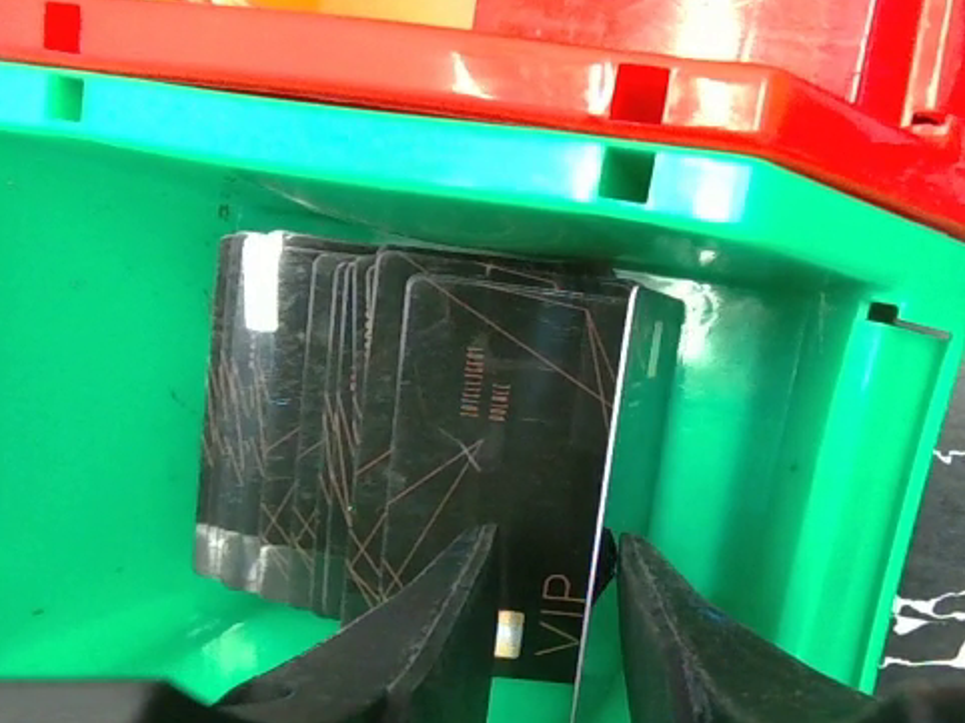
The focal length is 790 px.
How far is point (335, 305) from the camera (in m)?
0.176
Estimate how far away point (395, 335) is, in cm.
16.7
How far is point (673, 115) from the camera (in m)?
0.098
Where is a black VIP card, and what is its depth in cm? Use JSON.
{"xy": [507, 375], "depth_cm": 16.4}
